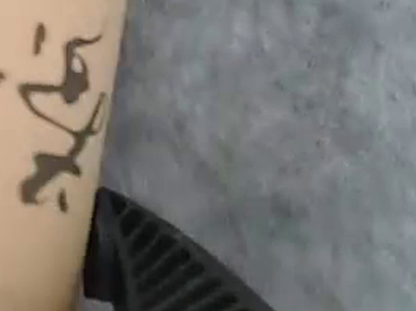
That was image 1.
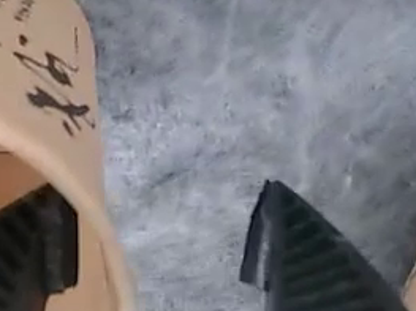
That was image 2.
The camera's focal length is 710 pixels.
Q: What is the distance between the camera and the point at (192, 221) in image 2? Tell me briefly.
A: It's 20.1cm away.
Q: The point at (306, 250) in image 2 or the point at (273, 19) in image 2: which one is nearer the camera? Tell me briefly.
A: The closer one is the point at (306, 250) in image 2.
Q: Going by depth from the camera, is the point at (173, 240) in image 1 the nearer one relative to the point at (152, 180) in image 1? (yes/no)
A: yes
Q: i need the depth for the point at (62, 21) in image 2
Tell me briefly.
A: It's about 14.4cm away.
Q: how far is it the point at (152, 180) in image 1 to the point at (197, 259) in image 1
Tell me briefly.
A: My estimate is 4.8cm.
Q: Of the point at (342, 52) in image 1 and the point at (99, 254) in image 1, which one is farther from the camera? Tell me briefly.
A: The point at (342, 52) in image 1 is the more distant one.
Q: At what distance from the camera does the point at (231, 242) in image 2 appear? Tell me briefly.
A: Depth: 20.5cm.
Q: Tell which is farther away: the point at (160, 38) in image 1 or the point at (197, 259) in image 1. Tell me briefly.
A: The point at (160, 38) in image 1, by depth.
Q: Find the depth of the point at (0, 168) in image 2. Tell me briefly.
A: I'd say 18.0cm.
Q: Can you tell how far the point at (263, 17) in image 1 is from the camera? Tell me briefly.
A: It's 17.3cm away.
